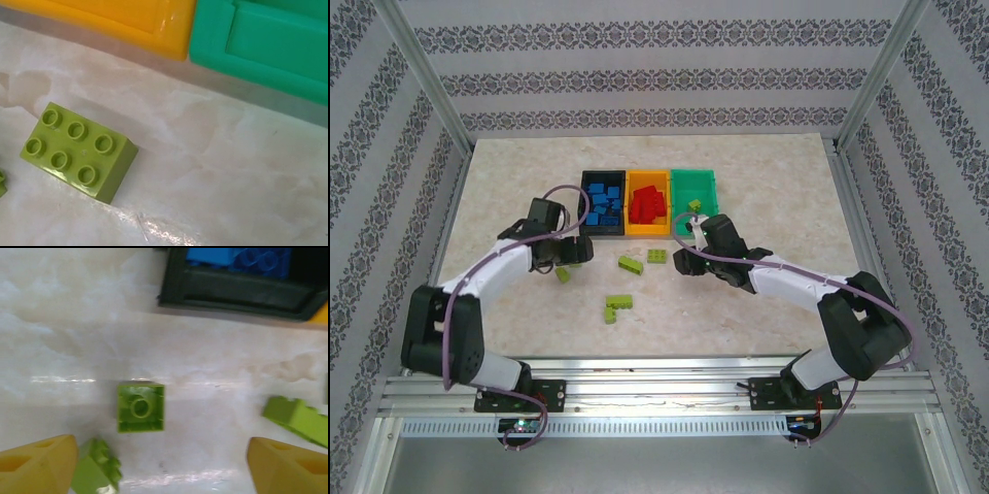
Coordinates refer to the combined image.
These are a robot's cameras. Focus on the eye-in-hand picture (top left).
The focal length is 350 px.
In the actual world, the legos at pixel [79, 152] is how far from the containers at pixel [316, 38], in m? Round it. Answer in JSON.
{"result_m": 0.11}
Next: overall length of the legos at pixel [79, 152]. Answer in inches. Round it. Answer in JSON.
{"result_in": 2}
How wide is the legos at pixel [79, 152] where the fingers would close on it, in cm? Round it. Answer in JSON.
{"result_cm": 3}
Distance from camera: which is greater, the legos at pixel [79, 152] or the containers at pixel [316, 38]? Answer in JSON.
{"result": "legos"}
